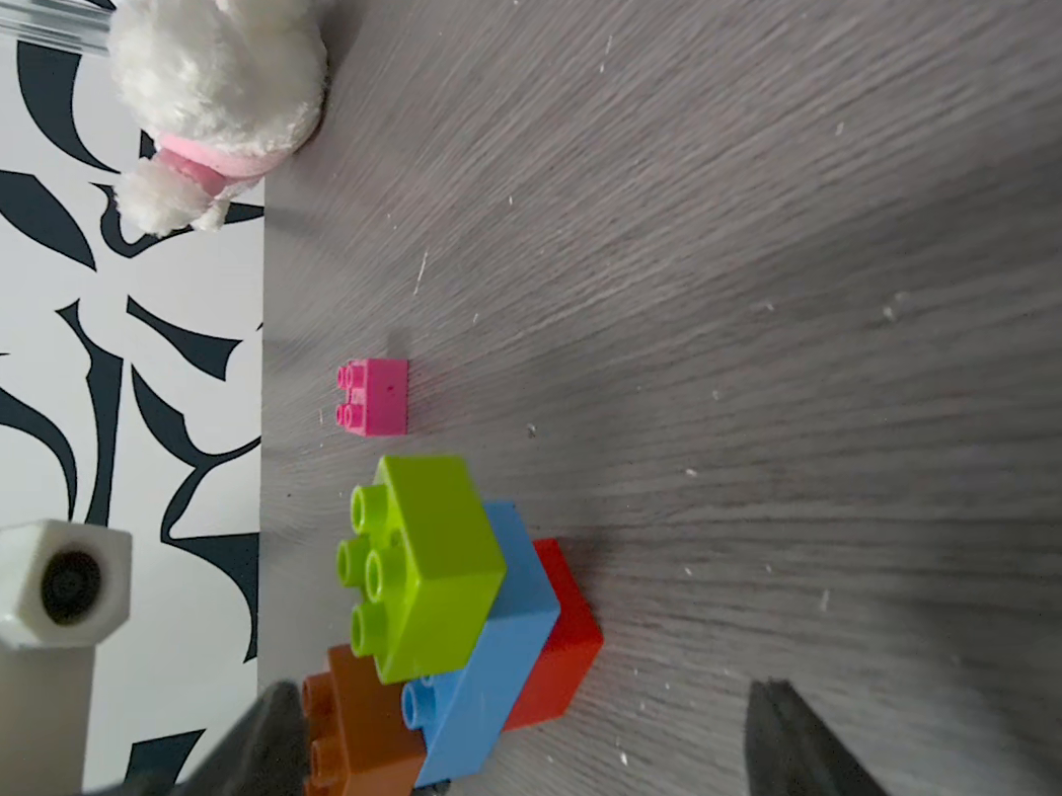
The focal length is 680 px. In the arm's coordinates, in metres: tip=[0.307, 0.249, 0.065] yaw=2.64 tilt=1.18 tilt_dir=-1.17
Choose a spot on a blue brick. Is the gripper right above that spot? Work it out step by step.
Blue brick: pixel (452, 707)
Going straight down, the gripper lands at: (806, 662)
Error right in the image ≈ -0.064 m
Error up in the image ≈ -0.020 m
Image right, in the arm's axes = (cos(yaw), sin(yaw)) = (cos(2.64), sin(2.64)) = (-0.877, 0.481)
Image up, in the arm's axes = (-sin(yaw), cos(yaw)) = (-0.481, -0.877)
Move = error right × image right + error up × image up = -0.064 × (-0.877, 0.481) + (-0.020) × (-0.481, -0.877) = (0.066, -0.013) m
Target = tip + move = (0.307, 0.249) + (0.066, -0.013) = (0.373, 0.236) m
Length of the move = √(0.066² + (-0.013)²) = 0.067 m
Lined up (within 0.02 m)? 0.067 ≥ 0.02, so no
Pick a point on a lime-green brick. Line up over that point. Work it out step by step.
Lime-green brick: pixel (419, 559)
Going straight down, the gripper lands at: (806, 662)
Error right in the image ≈ -0.040 m
Error up in the image ≈ 0.013 m
Image right, in the arm's axes = (cos(yaw), sin(yaw)) = (cos(2.64), sin(2.64)) = (-0.877, 0.481)
Image up, in the arm's axes = (-sin(yaw), cos(yaw)) = (-0.481, -0.877)
Move = error right × image right + error up × image up = -0.040 × (-0.877, 0.481) + 0.013 × (-0.481, -0.877) = (0.029, -0.031) m
Target = tip + move = (0.307, 0.249) + (0.029, -0.031) = (0.336, 0.218) m
Length of the move = √(0.029² + (-0.031)²) = 0.042 m
Already lined up (within 0.02 m)? 0.042 ≥ 0.02, so no
